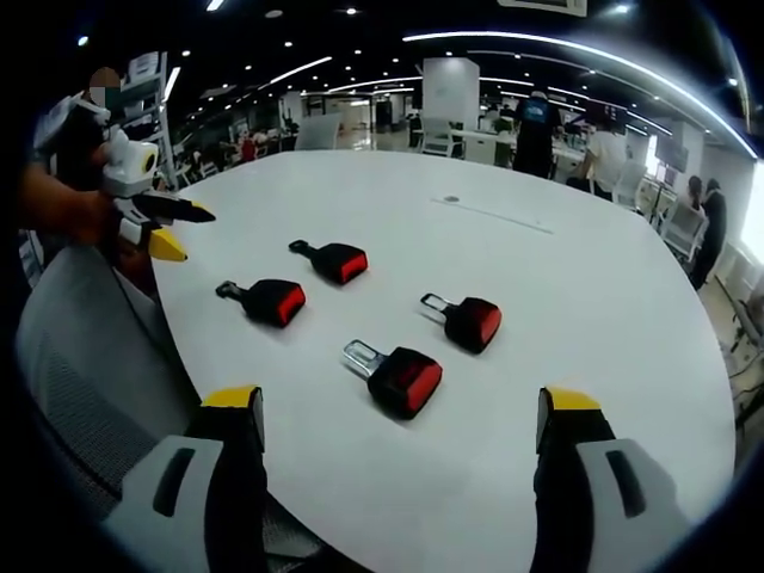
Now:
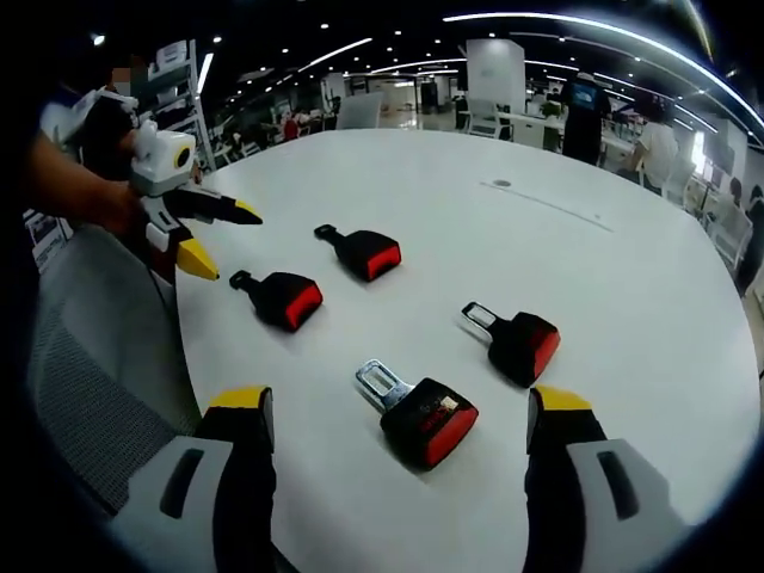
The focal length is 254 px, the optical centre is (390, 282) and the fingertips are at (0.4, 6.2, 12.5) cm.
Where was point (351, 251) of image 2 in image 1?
[325, 260]
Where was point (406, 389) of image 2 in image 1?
[383, 357]
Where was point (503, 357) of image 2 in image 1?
[456, 331]
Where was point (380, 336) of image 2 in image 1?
[356, 324]
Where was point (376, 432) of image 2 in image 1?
[362, 394]
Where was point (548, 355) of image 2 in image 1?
[493, 327]
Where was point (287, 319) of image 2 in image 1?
[278, 315]
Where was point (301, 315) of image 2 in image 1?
[290, 312]
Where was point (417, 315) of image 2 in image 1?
[384, 307]
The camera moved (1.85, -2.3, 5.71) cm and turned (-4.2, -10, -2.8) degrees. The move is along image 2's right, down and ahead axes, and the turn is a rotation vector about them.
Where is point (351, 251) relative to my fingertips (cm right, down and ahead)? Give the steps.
Same point in image 1: (325, 260)
Lens distortion: too large to triangulate
Depth ≈ 28.7 cm
Right of the camera = (x - centre x) · depth / focal length = (351 - 390) · 28.7 / 254 = -4.4 cm
Down from the camera = (y - centre y) · depth / focal length = (251 - 282) · 28.7 / 254 = -3.5 cm
Offset = (right, down, depth) - fingertips = (-4.4, -3.5, 28.7) - (0.4, 6.2, 12.5) = (-4.8, -9.7, 16.2) cm
Between the fingers? no
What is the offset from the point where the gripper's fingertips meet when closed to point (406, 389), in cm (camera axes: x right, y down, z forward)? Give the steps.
Same point in image 1: (383, 357)
Lens distortion: small
Without the rotation = (383, 357) rotated by (4.2, 10, 2.8) degrees = (424, 338)
Shift in y = 338 - 389 = -51 px
Pixels from centre = 338 - 282 = 56 px
Depth = (focal length · move down - pixels from centre · move ahead) / shift = (254 · (-2.3) - 56 · 5.71) / (-51) = (-584.2 - 319.76) / (-51) = -903.96 / (-51) = 17.7 cm
Right of the camera ≈ 1.2 cm
Down from the camera ≈ 8.0 cm
Offset = (right, down, depth) - fingertips = (1.2, 8.0, 17.7) - (0.4, 6.2, 12.5) = (0.8, 1.8, 5.2) cm
Between the fingers? no
